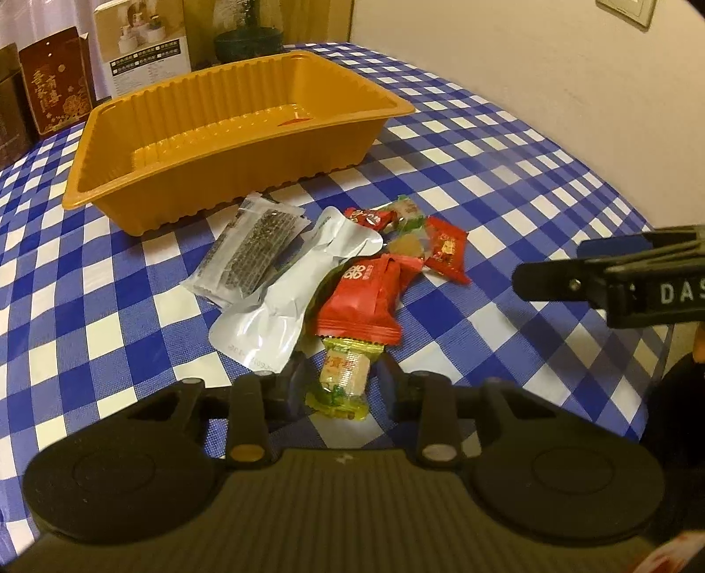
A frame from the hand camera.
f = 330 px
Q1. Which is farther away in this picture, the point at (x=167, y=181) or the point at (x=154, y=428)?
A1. the point at (x=167, y=181)

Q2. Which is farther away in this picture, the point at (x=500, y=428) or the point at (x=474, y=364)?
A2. the point at (x=474, y=364)

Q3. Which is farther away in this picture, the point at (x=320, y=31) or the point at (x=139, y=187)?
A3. the point at (x=320, y=31)

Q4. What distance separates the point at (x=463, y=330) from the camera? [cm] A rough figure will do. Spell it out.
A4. nineteen centimetres

